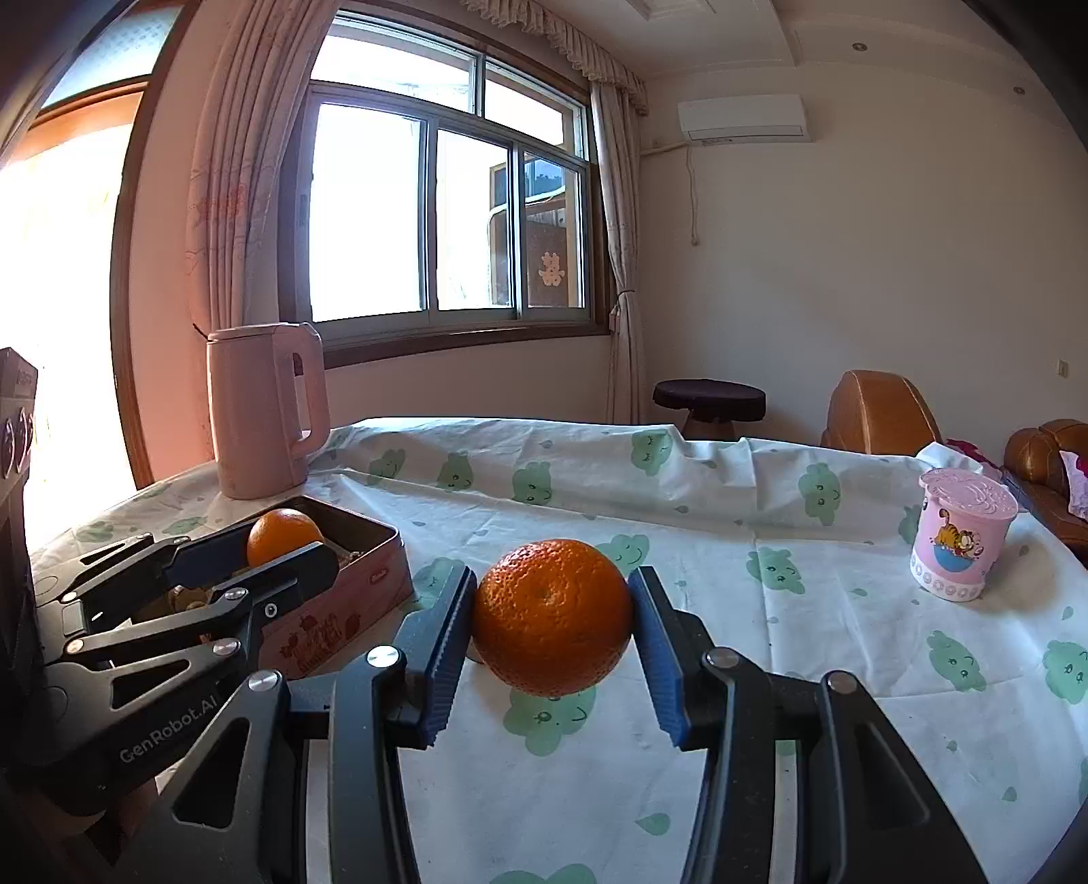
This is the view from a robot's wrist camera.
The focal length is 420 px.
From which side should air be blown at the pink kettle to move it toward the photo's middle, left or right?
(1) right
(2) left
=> (2) left
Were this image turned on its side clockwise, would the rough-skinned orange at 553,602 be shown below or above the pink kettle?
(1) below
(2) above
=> (1) below
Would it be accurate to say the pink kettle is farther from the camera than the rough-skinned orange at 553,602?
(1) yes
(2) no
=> (1) yes
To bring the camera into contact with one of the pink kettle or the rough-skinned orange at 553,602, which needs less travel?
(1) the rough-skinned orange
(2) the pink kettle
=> (1) the rough-skinned orange
